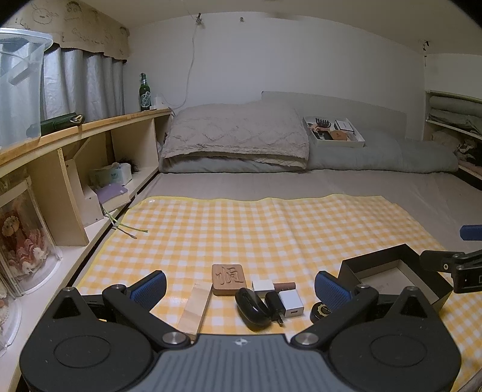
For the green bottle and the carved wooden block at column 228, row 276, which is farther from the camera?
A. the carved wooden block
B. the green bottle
B
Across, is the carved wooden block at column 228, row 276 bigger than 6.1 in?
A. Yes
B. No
B
